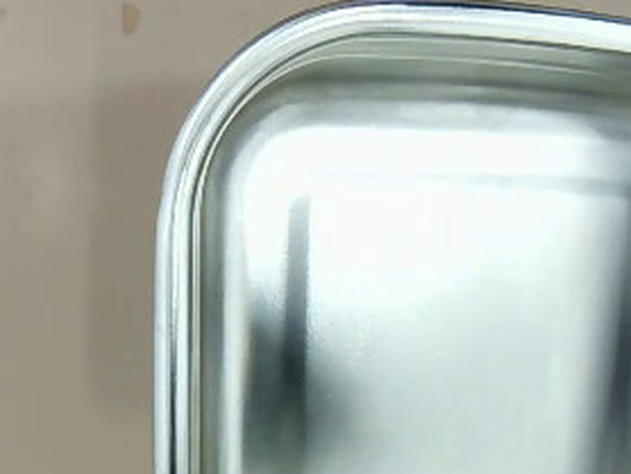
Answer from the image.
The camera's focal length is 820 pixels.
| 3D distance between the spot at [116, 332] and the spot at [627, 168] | 21.2cm |
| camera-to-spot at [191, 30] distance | 33.3cm |
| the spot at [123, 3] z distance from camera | 32.8cm |
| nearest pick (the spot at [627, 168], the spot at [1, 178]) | the spot at [627, 168] |
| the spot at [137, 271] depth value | 33.5cm |
